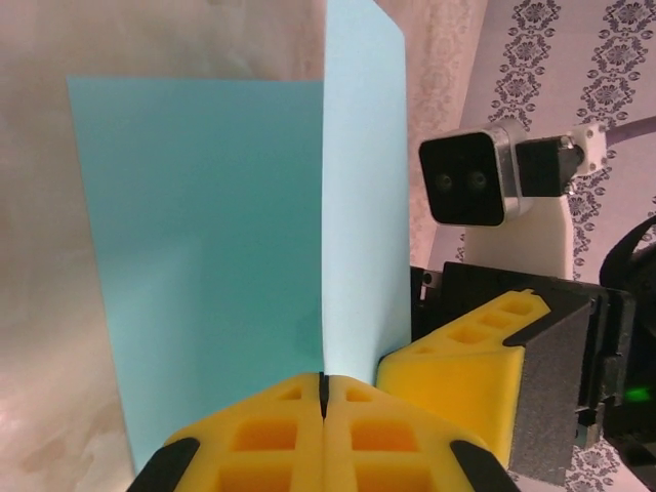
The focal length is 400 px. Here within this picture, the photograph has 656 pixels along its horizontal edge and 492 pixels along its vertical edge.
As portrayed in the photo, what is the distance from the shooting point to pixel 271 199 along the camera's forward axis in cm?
16.2

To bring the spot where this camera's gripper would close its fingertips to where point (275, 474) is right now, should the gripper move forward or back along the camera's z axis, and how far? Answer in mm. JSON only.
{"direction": "back", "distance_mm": 35}

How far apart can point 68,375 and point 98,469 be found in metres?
0.035

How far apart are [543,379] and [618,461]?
0.687 meters

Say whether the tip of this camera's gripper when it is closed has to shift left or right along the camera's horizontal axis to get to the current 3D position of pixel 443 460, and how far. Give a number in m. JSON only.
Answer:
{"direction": "right", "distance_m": 0.017}

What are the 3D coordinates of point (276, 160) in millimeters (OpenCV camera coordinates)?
(-18, -35, 159)

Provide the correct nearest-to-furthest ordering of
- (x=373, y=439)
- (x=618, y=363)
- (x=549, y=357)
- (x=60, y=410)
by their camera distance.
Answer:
(x=373, y=439) → (x=60, y=410) → (x=549, y=357) → (x=618, y=363)

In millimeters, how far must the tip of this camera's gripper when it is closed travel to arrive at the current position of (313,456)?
34

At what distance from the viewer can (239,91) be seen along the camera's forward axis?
0.129m

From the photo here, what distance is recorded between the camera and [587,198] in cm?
64.7

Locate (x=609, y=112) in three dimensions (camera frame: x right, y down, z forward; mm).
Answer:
(455, -217, 630)

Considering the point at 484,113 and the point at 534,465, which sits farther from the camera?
the point at 484,113

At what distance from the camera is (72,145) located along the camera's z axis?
0.275 ft

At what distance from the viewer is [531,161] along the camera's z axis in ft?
0.515

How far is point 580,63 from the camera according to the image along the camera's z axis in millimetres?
642

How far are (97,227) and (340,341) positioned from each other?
0.215 feet

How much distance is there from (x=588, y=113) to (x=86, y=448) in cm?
77.5

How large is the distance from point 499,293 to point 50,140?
0.162 m

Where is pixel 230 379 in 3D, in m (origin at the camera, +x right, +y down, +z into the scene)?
(-0.037, 0.053, 0.165)

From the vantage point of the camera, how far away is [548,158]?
154 mm

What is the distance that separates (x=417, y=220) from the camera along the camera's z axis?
0.495m

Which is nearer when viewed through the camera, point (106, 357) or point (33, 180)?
point (33, 180)

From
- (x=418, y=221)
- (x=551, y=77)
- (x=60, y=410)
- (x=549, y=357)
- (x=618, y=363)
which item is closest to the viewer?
(x=60, y=410)

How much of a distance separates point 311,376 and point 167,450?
0.115 feet

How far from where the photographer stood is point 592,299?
0.134 meters

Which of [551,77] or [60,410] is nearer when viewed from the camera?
[60,410]

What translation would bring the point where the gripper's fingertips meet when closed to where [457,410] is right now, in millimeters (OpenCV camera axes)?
(37, 10, 17)
